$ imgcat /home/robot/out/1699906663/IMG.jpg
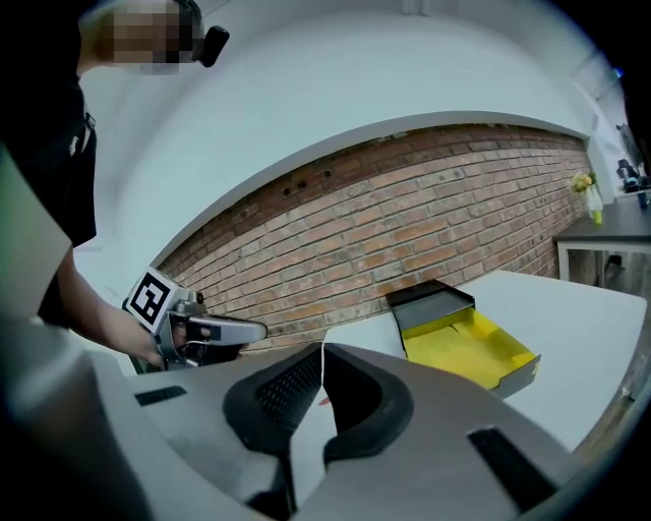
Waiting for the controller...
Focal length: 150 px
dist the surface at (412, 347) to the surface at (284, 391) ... 14.4 inches.
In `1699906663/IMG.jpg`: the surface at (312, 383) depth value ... 3.7 inches.
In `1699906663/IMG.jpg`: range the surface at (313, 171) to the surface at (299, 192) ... 4.4 inches.
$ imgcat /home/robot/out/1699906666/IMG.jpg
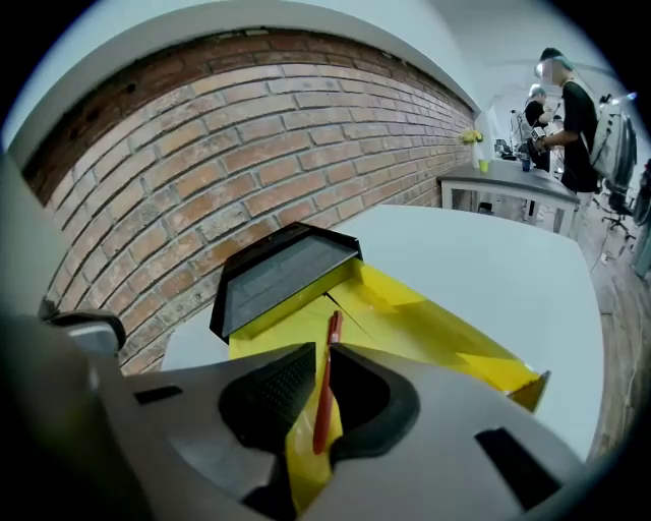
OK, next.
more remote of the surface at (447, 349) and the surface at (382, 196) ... The surface at (382, 196).
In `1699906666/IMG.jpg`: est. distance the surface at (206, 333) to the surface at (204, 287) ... 5.1 inches.
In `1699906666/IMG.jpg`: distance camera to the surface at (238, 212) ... 12.9 inches.
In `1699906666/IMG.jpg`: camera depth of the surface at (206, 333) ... 10.2 inches.
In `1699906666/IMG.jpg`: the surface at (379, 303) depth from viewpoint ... 7.3 inches.
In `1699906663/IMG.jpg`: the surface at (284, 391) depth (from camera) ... 2.6 inches.
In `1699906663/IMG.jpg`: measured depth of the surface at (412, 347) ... 12.5 inches.
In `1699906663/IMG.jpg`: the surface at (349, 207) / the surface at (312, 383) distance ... 23.2 inches.
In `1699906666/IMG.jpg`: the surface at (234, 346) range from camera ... 5.9 inches.
